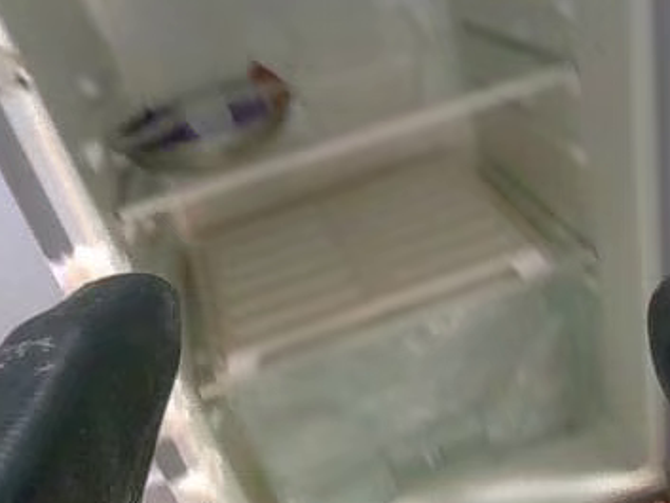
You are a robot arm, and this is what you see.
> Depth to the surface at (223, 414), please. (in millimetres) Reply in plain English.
The camera is 687 millimeters from the surface at (223, 414).
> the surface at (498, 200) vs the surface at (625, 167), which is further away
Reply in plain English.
The surface at (498, 200) is the more distant one.
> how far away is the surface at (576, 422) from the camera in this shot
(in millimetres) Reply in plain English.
It's about 813 millimeters away.
